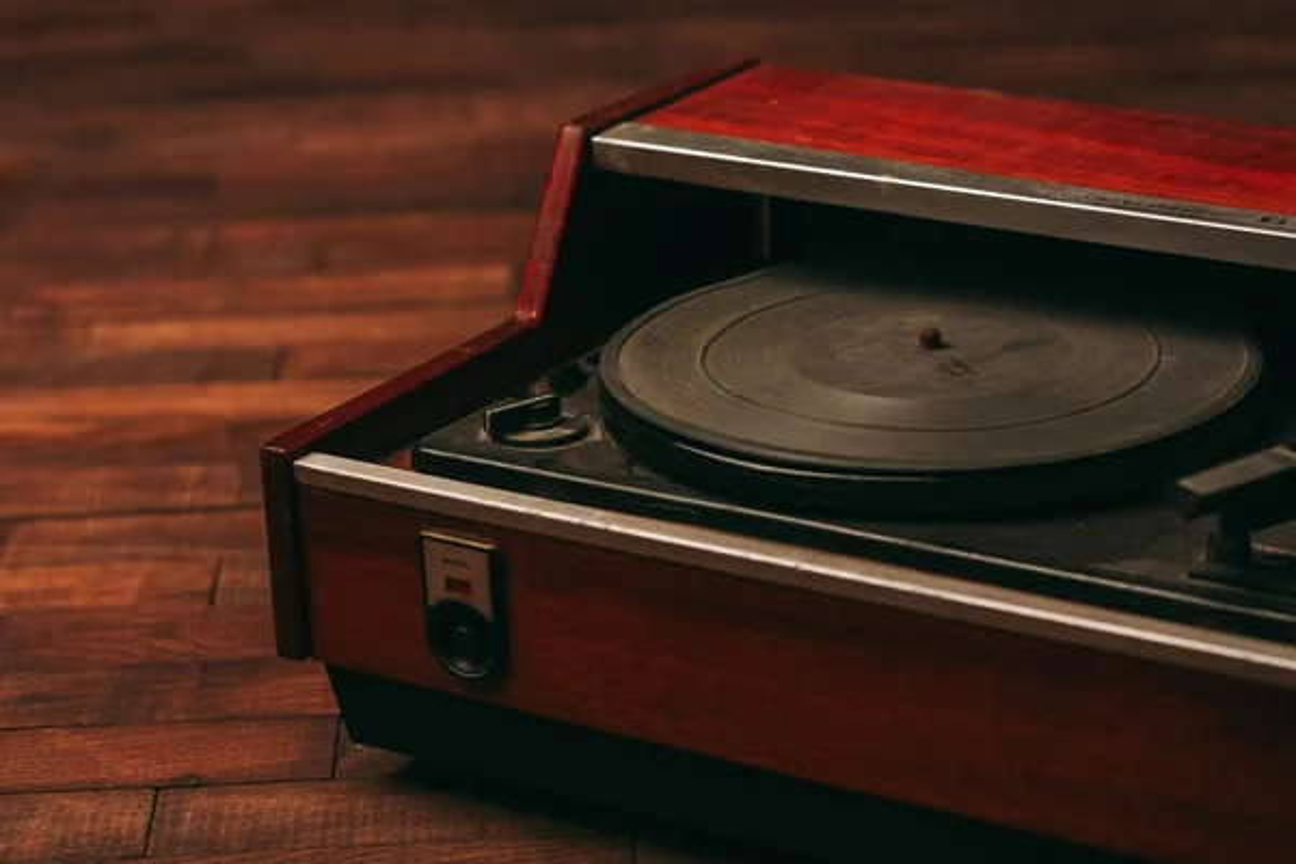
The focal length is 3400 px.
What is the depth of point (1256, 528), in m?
1.104
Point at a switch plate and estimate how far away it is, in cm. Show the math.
Pixel: (459, 571)
Edge pixels: (422, 532), (493, 621)
Size in the image = sqrt((493 - 422)^2 + (621 - 532)^2) = 114 px
Actual size: about 4.1 cm
Distance = focal length * actual size / size in the image = 3400 * 4.1 / 114 = 122.3 cm
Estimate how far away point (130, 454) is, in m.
1.680
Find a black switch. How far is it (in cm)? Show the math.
Pixel: (463, 640)
Edge pixels: (433, 608), (493, 670)
Size in the image = sqrt((493 - 433)^2 + (670 - 608)^2) = 86 px
Actual size: about 3.1 cm
Distance = focal length * actual size / size in the image = 3400 * 3.1 / 86 = 122.6 cm
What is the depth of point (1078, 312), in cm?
129.4
